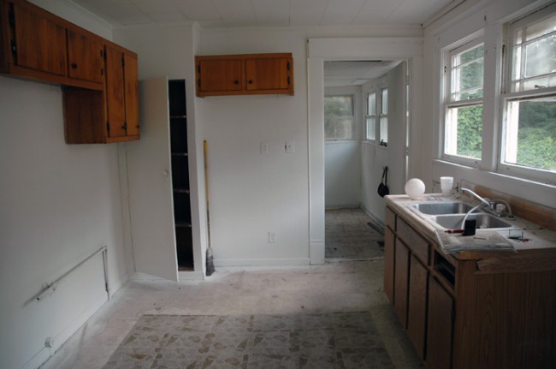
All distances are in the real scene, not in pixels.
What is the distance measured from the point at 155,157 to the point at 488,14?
2.86 m

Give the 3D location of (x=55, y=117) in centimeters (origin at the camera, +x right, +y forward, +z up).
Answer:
(-154, 280, 46)

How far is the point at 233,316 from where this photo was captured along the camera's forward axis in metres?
3.19

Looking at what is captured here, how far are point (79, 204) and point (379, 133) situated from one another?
4.29 meters

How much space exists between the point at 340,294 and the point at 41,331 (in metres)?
2.25

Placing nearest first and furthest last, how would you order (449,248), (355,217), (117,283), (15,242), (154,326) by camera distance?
(449,248) < (15,242) < (154,326) < (117,283) < (355,217)

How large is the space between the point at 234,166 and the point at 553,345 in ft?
9.83

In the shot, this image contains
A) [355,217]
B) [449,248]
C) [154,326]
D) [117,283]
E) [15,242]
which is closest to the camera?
[449,248]

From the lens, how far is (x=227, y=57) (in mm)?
3773

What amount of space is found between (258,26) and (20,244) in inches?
109

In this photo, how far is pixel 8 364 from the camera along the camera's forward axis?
2.31 m

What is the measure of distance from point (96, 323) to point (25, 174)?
1.31m

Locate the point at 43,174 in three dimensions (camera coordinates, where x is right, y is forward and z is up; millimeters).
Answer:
(-1536, 2654, 67)

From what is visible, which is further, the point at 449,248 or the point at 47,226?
the point at 47,226

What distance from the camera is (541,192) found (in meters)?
2.21

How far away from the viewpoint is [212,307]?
3350mm

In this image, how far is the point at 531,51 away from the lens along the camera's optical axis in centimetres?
242

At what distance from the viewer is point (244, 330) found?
9.73 feet

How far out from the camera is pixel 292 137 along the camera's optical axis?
4105mm

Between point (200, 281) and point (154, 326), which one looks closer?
point (154, 326)

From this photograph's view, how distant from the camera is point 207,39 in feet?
13.1

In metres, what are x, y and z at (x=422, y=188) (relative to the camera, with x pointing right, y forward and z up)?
(1.02, 2.88, -0.03)
